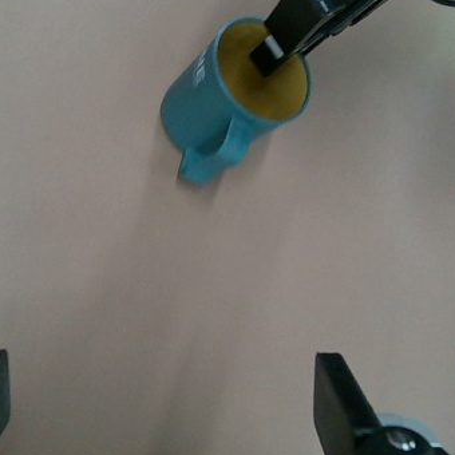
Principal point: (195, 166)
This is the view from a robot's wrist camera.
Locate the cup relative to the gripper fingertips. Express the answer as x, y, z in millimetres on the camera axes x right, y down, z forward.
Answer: [27, -102, 183]
